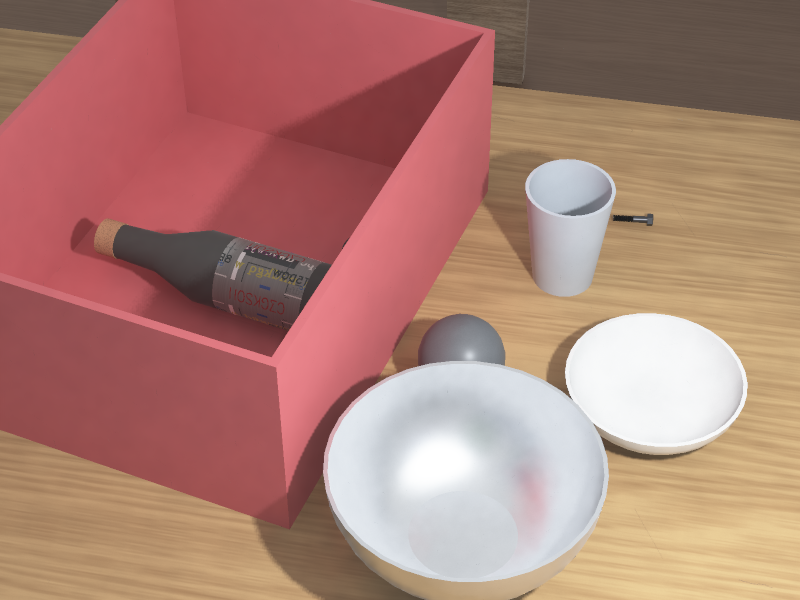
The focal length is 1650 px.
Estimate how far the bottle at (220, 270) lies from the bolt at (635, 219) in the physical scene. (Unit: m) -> 0.36
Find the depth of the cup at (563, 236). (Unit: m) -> 1.29
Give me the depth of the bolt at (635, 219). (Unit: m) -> 1.41
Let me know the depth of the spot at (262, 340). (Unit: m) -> 1.31
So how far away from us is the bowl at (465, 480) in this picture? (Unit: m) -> 1.20
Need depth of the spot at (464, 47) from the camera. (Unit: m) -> 1.34
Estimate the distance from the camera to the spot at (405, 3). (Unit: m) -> 3.22
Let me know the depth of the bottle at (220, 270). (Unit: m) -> 1.29
